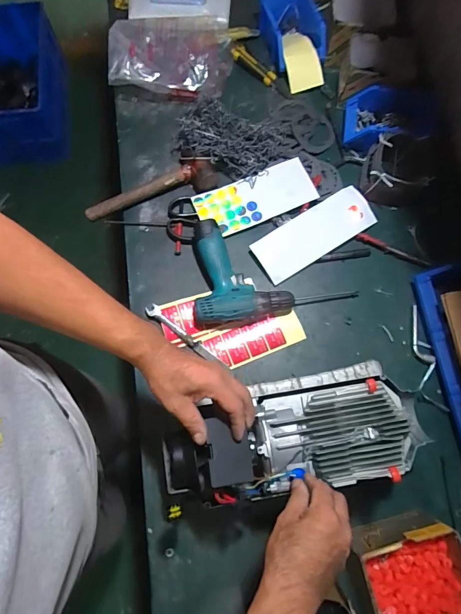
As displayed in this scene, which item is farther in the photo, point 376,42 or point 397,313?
point 376,42

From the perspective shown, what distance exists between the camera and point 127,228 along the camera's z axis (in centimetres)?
75.7

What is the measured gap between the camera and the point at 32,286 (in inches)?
14.37

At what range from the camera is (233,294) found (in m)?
0.670

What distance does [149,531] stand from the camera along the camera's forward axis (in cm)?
61.0

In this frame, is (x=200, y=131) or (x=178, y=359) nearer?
(x=178, y=359)

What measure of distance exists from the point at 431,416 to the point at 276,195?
51.8cm

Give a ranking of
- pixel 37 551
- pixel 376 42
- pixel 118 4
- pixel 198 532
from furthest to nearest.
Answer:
pixel 118 4, pixel 376 42, pixel 198 532, pixel 37 551

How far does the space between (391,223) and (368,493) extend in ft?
1.727

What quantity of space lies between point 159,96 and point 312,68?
0.351 m

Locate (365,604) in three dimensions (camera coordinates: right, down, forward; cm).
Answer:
(20.9, 45.9, 56.1)

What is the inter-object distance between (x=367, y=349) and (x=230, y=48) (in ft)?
2.525

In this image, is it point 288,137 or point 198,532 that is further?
point 288,137

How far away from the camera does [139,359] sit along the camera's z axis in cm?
43.4

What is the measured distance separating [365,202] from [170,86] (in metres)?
0.486

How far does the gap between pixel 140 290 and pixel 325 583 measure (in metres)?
0.543

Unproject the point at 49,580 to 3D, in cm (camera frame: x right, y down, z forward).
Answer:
(-13.5, 20.5, 27.3)

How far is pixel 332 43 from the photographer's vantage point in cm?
82.3

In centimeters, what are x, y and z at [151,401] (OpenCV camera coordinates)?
(-14.5, 17.5, 67.2)

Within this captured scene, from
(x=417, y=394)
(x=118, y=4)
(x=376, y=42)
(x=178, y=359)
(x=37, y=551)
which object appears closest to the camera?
(x=37, y=551)

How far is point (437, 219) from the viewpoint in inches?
30.19

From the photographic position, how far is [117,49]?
2.538 feet

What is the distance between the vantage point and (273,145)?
0.777 meters
